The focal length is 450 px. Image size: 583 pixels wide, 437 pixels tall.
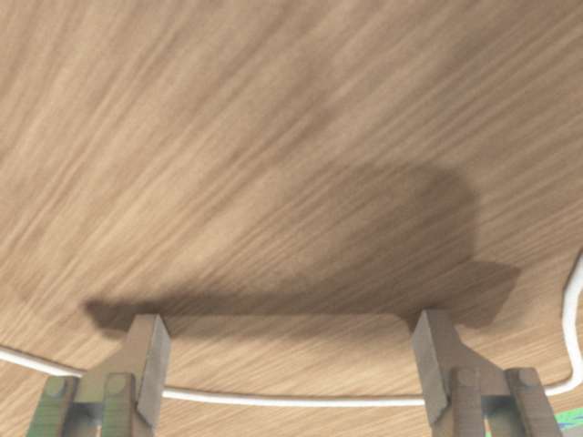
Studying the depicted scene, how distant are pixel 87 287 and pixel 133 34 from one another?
0.07 meters

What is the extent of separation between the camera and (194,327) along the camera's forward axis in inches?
5.33

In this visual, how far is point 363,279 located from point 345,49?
0.211ft

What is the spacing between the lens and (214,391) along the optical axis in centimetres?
17.3

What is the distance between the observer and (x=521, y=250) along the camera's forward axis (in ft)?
0.36

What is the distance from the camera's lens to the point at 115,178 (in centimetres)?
9.1

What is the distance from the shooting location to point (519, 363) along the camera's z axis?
0.513 ft

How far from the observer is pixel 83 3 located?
0.07 meters

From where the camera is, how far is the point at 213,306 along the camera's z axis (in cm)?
12.7

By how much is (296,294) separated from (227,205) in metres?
0.04

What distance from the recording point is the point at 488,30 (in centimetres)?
6.9

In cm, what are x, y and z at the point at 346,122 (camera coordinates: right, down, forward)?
(1.0, -1.7, 8.1)

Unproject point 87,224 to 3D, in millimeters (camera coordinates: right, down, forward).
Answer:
(-46, 1, 101)

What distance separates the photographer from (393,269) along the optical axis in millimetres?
115

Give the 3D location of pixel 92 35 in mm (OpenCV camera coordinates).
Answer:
(-30, -28, 69)
